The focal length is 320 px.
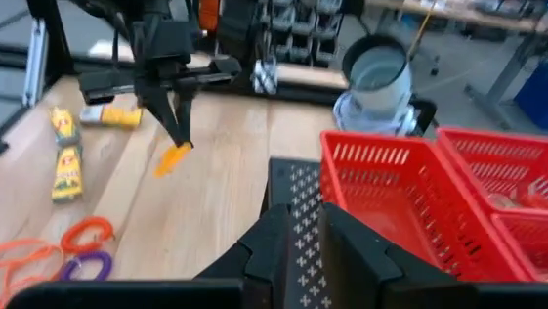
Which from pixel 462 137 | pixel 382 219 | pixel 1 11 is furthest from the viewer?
pixel 1 11

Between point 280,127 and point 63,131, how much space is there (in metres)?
0.371

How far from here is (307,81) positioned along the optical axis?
0.760 meters

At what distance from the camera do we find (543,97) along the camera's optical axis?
9.196 ft

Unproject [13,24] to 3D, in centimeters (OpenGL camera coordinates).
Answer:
(-213.3, 105.8, -256.2)

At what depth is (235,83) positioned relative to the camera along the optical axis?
0.686 m

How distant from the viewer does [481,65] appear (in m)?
3.702

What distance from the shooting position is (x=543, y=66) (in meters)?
2.901

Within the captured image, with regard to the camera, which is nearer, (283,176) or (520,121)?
(283,176)

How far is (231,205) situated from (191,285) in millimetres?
430

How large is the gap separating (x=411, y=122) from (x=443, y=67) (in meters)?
3.392

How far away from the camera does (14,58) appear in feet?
2.096

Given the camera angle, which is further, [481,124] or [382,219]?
[481,124]

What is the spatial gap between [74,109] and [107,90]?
0.275 metres

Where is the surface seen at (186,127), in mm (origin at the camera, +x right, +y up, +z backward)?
(-104, 32, -374)

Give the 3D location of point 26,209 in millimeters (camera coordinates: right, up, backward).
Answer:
(-318, -71, -398)

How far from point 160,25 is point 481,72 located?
4070mm

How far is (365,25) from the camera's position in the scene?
13.014 feet

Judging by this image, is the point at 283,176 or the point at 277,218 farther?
the point at 283,176

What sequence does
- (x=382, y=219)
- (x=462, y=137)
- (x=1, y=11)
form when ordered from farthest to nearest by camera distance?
(x=1, y=11) → (x=462, y=137) → (x=382, y=219)

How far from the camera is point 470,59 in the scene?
12.528 ft

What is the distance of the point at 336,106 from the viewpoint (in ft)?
2.252

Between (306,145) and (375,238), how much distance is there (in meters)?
0.519
